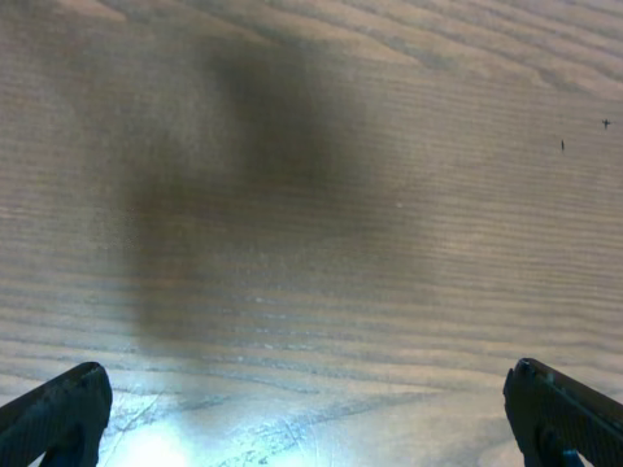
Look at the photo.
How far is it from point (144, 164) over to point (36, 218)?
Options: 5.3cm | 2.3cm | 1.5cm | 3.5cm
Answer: 5.3cm
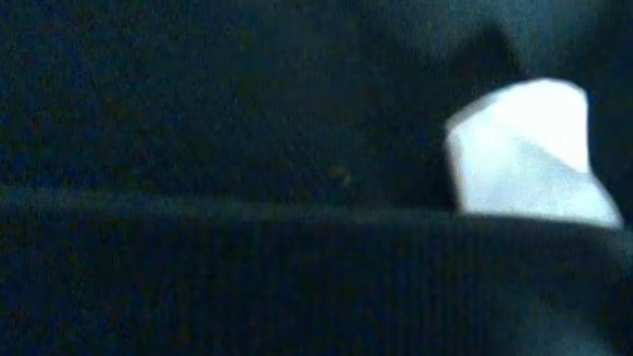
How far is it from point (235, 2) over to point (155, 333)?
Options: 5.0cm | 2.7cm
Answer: 5.0cm
